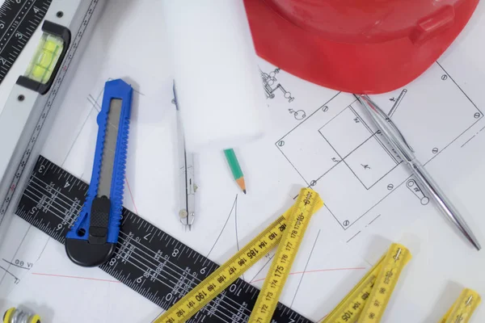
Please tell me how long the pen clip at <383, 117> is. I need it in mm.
58 mm.
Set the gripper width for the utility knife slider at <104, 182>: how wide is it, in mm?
25 mm.
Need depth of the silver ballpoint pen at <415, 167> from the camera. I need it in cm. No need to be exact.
57 cm.
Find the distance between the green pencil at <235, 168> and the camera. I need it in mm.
584 mm.
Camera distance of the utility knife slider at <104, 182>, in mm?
586 mm.
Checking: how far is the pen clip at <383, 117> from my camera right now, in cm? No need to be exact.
58 cm.
